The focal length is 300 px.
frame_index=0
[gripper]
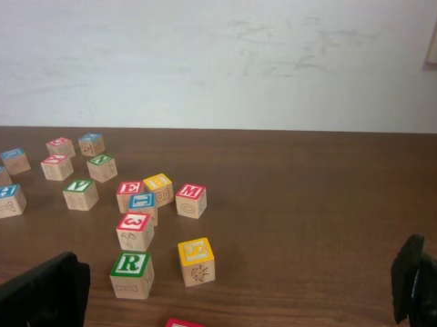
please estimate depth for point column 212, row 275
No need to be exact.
29 cm from the camera.
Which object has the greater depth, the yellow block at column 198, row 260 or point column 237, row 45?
Point column 237, row 45 is deeper.
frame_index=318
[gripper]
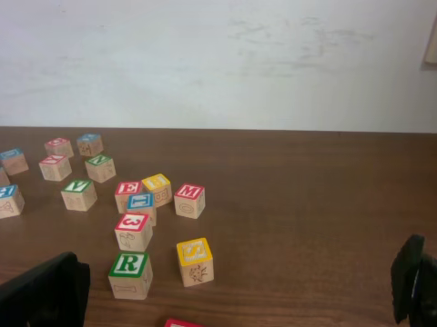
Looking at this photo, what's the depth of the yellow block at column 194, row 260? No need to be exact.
Roughly 28 cm from the viewpoint.
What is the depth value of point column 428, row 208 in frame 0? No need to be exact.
About 38 cm from the camera.
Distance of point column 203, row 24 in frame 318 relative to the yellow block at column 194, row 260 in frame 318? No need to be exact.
42 cm or so.
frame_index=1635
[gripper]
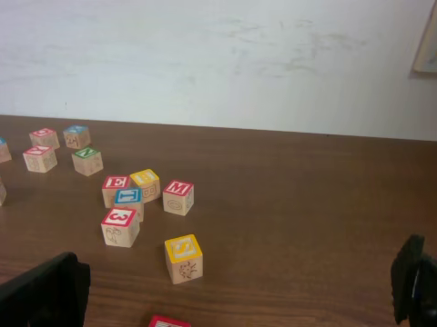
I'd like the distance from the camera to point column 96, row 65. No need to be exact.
Close to 58 cm.
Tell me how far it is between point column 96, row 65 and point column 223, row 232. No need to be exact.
Roughly 43 cm in a straight line.
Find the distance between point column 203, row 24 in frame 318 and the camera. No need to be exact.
Maybe 53 cm.
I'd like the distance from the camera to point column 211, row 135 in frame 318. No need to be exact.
The camera is 60 cm from point column 211, row 135 in frame 318.
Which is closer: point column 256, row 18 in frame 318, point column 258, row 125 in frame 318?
Closer: point column 256, row 18 in frame 318
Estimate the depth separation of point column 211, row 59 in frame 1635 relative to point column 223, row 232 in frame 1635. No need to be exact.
21 cm farther.
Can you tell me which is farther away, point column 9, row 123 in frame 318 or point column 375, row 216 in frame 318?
Point column 9, row 123 in frame 318 is more distant.
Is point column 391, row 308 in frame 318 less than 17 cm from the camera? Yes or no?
No
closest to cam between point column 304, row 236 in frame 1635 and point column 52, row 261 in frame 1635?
The nearer one is point column 52, row 261 in frame 1635.
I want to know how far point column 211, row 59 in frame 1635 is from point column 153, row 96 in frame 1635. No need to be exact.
They're about 14 cm apart.
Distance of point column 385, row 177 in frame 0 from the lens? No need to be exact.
45 cm from the camera.
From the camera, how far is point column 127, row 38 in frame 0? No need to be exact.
Looks like 56 cm.
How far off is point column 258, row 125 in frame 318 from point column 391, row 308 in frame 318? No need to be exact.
Roughly 42 cm.
